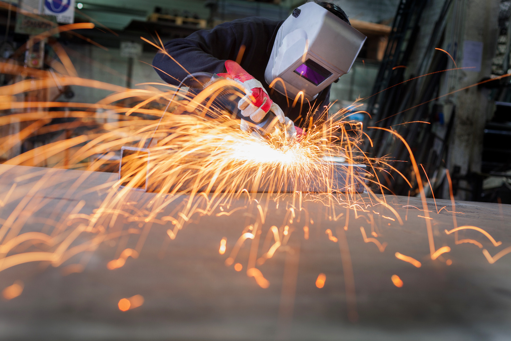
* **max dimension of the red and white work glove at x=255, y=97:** 251 millimetres
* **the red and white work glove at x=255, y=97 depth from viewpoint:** 1059 millimetres
